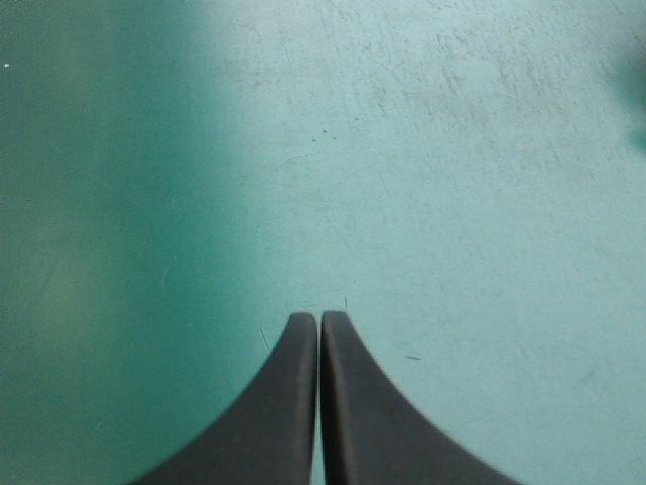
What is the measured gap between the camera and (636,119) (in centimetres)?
42.5

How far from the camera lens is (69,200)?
348 millimetres

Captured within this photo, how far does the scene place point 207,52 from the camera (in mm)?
447

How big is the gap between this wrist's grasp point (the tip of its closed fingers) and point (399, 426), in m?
0.05

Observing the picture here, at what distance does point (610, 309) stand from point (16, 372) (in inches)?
13.99

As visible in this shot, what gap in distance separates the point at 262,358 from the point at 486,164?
0.22 meters

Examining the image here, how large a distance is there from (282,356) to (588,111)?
16.72 inches

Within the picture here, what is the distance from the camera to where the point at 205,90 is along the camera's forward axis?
41.9cm

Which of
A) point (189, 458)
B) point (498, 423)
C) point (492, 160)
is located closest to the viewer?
point (189, 458)

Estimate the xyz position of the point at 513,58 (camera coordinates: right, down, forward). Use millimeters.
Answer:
(179, -147, 464)

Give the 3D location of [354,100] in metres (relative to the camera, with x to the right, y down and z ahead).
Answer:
(0.030, -0.099, 0.420)

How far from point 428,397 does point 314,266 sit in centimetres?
10.5

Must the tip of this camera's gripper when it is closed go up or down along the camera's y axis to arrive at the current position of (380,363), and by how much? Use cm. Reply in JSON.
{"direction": "down", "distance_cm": 5.3}

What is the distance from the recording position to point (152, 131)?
1.276 feet

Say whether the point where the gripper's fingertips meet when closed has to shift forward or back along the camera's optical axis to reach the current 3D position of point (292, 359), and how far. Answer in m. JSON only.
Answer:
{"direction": "back", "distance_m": 0.028}

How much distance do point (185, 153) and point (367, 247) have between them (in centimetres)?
15.6

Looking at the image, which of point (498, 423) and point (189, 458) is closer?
point (189, 458)

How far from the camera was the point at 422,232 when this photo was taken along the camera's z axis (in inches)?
13.62

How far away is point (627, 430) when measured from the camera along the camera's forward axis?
27.7 centimetres

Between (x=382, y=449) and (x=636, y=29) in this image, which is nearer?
(x=382, y=449)

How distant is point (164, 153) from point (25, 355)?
164 mm

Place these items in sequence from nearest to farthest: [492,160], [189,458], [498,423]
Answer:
[189,458], [498,423], [492,160]

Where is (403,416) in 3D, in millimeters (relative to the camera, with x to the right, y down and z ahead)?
(13, 30, 75)

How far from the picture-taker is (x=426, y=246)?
340 millimetres

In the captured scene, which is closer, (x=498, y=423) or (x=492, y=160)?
(x=498, y=423)

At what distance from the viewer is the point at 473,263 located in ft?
1.10

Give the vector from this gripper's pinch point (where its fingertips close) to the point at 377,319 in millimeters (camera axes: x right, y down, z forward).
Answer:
(34, 31, 187)
